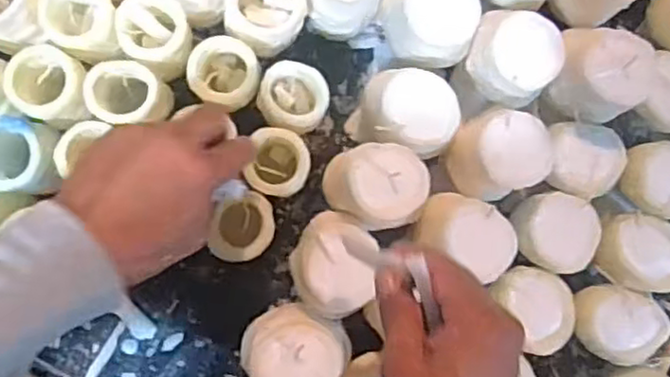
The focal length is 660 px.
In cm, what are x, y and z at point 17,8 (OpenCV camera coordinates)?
(-22.7, -13.1, 48.4)

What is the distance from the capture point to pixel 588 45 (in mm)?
521

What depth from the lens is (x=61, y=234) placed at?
1.192 feet

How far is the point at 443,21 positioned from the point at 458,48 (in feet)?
0.092

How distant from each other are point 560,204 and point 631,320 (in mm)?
115

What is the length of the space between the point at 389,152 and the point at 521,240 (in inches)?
6.08

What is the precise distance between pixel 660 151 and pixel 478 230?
0.191 metres

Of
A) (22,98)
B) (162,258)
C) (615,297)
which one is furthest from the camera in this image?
(615,297)

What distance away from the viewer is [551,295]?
55.6 centimetres

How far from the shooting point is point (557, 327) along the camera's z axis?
54.8cm

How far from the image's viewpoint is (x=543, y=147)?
0.517 meters

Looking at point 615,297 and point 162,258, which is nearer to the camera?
point 162,258

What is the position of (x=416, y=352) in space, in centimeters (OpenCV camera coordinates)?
(4.6, 9.0, 36.8)

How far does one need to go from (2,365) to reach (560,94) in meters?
0.454

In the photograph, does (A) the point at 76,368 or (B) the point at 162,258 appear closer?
(B) the point at 162,258

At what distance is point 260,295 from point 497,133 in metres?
0.253

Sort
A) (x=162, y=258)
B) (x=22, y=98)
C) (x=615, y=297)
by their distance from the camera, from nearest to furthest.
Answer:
(x=162, y=258)
(x=22, y=98)
(x=615, y=297)

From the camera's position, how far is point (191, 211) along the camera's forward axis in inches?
15.08

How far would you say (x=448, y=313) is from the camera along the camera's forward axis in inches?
14.56

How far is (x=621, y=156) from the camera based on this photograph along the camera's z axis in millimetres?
557

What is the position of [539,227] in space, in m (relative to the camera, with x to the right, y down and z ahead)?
(0.176, 0.033, 0.554)

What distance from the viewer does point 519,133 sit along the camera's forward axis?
511 millimetres
